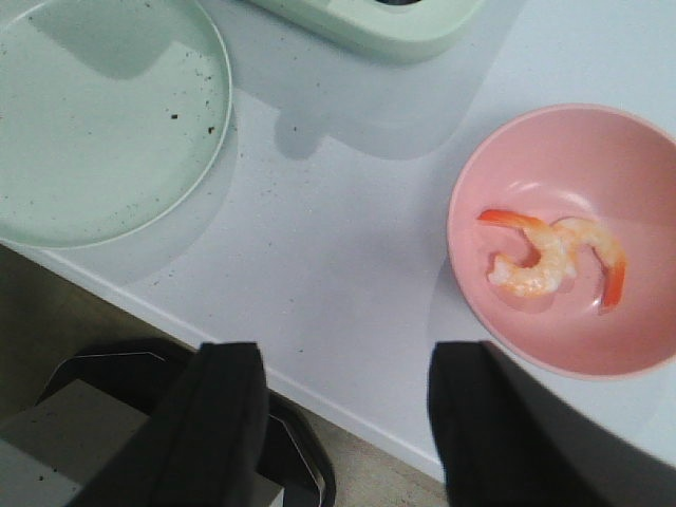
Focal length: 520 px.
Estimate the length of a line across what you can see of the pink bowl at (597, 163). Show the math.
Physical size ≈ 13.3 cm
Edges: (561, 105), (561, 372)
Size in pixels = 372 − 105 = 267 px
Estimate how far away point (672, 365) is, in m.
0.298
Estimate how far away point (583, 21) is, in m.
0.342
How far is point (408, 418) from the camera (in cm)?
29.3
